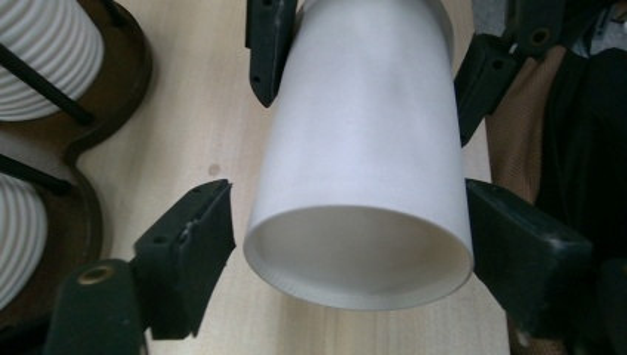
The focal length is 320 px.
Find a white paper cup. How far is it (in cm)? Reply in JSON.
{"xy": [358, 241], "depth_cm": 8.1}
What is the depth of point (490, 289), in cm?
7.8
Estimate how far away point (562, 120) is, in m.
0.25
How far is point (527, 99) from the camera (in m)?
0.26
